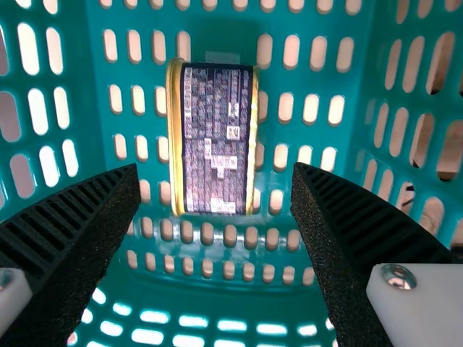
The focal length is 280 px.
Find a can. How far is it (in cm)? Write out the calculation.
Pixel: (218, 137)
Opposite edges: (211, 63), (211, 213)
Span in pixels = 213 - 63 = 150 px
Physical span: about 8.9 cm
Depth = focal length * physical span / span in pixels = 280 * 8.9 / 150 = 16.6 cm
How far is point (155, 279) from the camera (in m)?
0.267
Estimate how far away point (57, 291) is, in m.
0.075
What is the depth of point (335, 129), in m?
0.207
